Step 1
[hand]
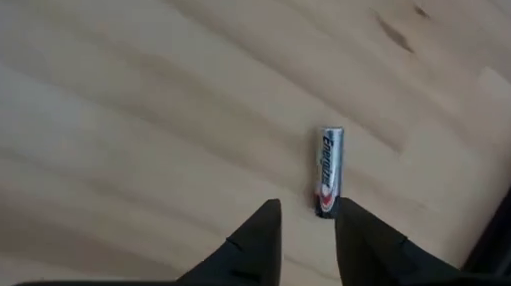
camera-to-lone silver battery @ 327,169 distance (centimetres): 17.8
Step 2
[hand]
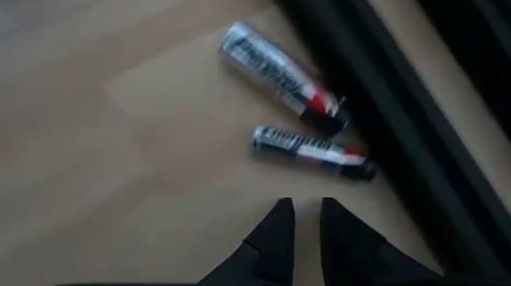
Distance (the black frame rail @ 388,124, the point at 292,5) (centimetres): 5.5
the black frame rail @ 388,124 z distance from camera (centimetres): 10.3
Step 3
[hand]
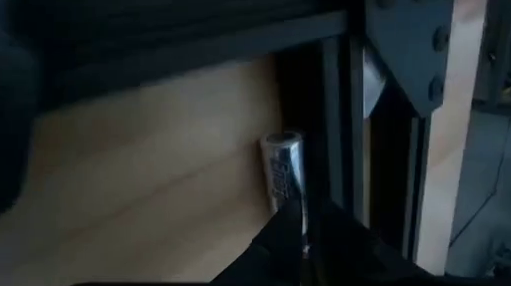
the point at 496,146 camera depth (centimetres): 256.2
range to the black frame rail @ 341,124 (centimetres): 11.3
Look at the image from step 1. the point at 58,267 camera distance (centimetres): 16.0
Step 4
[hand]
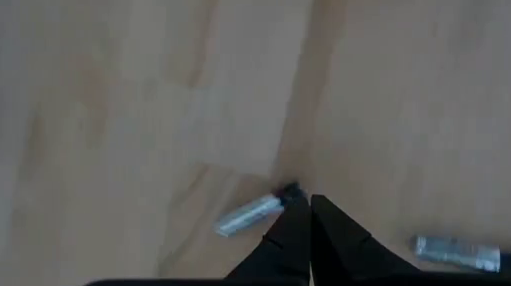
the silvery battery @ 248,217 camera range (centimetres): 15.2
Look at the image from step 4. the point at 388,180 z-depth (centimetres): 13.9
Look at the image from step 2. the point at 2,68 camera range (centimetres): 11.6
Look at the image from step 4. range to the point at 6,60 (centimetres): 19.1
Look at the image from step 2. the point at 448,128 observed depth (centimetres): 10.3
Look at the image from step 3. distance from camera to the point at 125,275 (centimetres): 9.2
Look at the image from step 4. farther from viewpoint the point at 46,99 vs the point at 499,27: point at 46,99
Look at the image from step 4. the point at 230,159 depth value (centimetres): 15.6
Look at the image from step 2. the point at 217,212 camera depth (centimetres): 10.9
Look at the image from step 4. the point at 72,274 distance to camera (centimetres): 17.4
